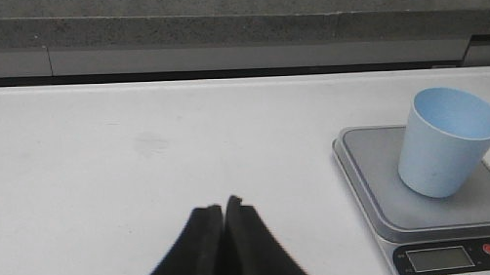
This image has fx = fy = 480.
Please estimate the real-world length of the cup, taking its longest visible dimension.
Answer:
100 mm
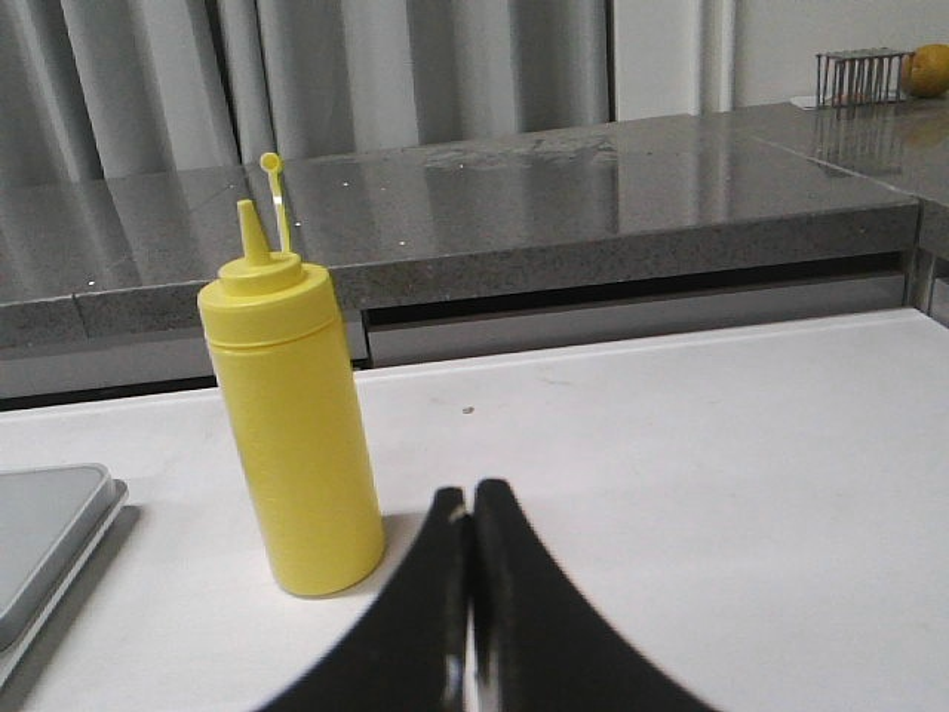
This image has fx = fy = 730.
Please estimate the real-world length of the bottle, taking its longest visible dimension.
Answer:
198 mm
